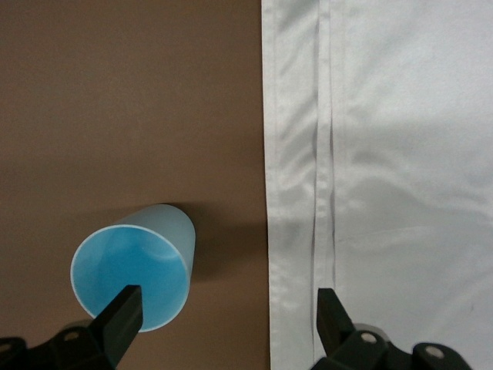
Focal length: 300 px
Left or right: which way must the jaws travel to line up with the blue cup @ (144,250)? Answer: left
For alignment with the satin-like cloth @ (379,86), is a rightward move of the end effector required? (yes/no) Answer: Yes.
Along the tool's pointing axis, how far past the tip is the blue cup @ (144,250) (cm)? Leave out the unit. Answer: 10.7
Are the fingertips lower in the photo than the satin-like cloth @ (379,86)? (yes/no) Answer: Yes.
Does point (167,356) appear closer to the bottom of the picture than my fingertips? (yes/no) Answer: Yes.
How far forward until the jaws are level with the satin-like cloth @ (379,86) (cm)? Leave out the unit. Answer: 8.9
